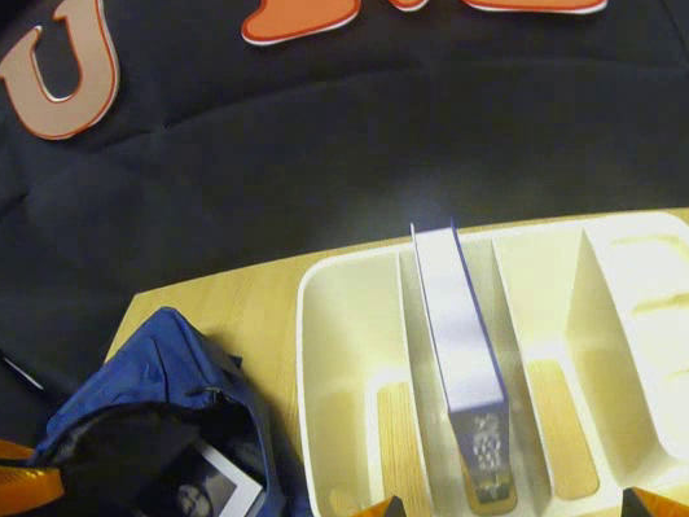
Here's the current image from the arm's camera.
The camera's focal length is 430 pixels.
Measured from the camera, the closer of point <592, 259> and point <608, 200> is point <592, 259>.
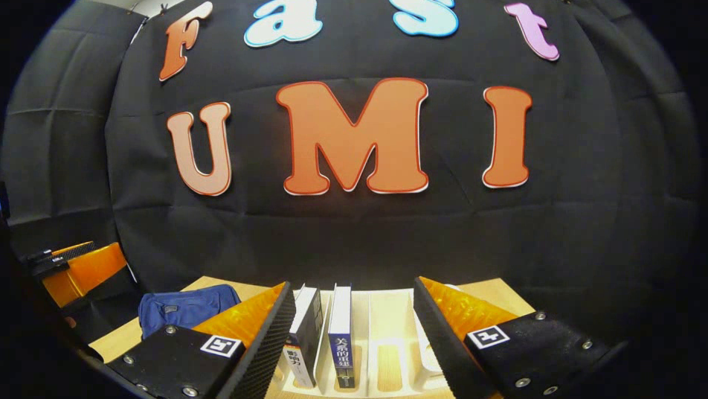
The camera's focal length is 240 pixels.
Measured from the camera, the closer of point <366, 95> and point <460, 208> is point <366, 95>.
